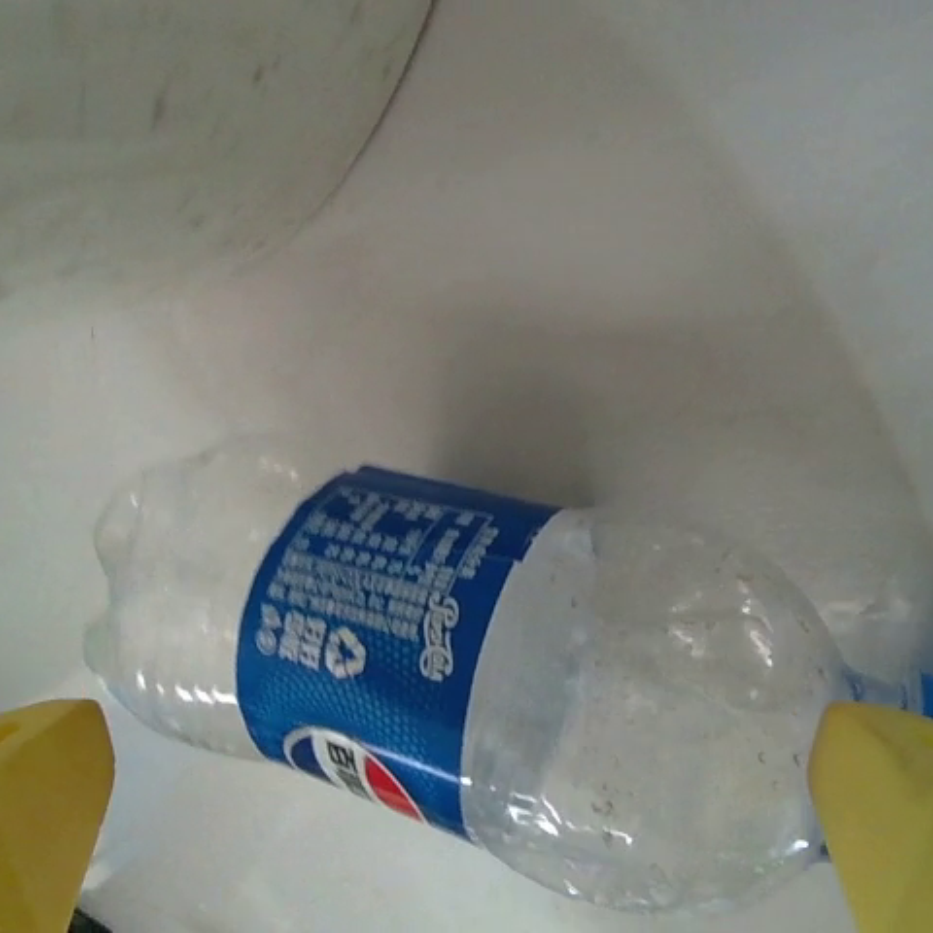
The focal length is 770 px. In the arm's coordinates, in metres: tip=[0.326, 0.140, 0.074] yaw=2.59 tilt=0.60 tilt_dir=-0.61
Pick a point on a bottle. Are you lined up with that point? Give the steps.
Bottle: at (475, 679)
Going straight down, the gripper lands at: (492, 706)
Gap right in the picture ≈ -0.003 m
Gap up in the picture ≈ 0.002 m
Picture right, in the arm's axes = (cos(yaw), sin(yaw)) = (cos(2.59), sin(2.59)) = (-0.852, 0.524)
Picture up, in the arm's axes = (-sin(yaw), cos(yaw)) = (-0.524, -0.852)
Move = gap right × picture right + gap up × picture up = -0.003 × (-0.852, 0.524) + 0.002 × (-0.524, -0.852) = (0.002, -0.003) m
Goal = tip + move = (0.326, 0.140) + (0.002, -0.003) = (0.328, 0.137) m
Length of the move = √(0.002² + (-0.003)²) = 0.004 m
Lined up (within 0.02 m)? 0.004 < 0.02, so yes
